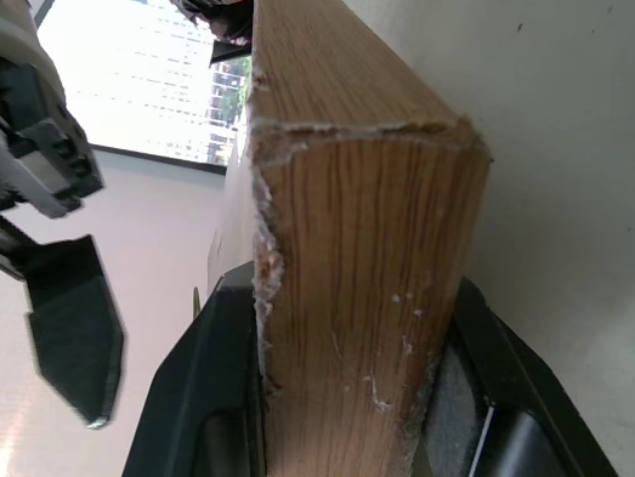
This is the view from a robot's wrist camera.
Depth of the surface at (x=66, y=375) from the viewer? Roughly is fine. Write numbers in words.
Thirteen centimetres

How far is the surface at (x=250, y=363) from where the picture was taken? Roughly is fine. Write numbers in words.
Six centimetres

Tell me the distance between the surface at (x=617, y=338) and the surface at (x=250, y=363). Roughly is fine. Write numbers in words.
Six centimetres

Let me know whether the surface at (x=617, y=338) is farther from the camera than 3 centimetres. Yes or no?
Yes

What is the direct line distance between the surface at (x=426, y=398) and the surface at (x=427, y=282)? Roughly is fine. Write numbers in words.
Two centimetres

